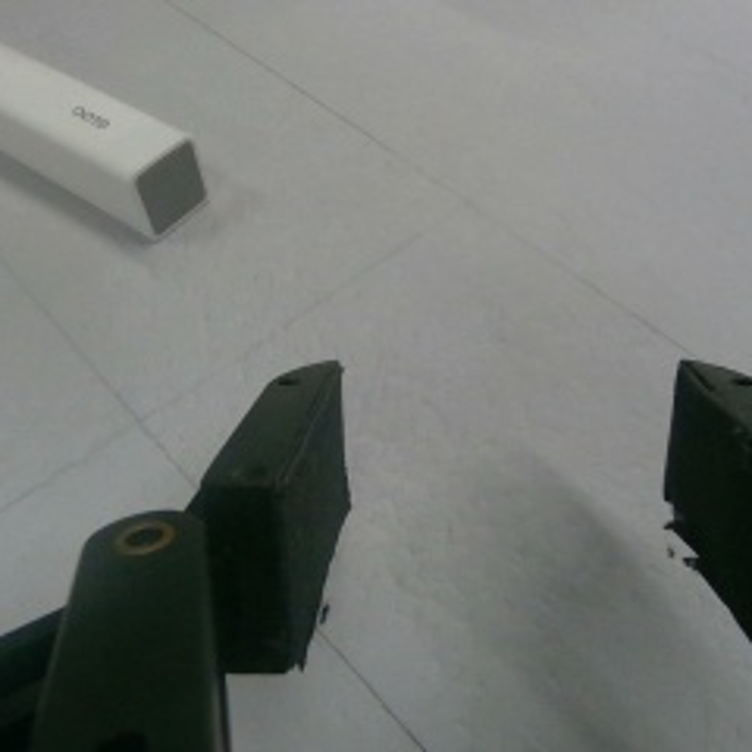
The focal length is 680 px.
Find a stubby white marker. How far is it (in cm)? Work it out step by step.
Location: (76, 133)
Opposite edges: (16, 158), (63, 76)
Size in the image = √((63 − 16)² + (158 − 76)²) = 95 px
Actual size ≈ 2.2 cm
Depth = focal length × actual size / size in the image = 680 × 2.2 / 95 = 15.7 cm
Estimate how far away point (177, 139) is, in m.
0.150
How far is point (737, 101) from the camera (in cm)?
20.4
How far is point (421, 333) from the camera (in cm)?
14.8
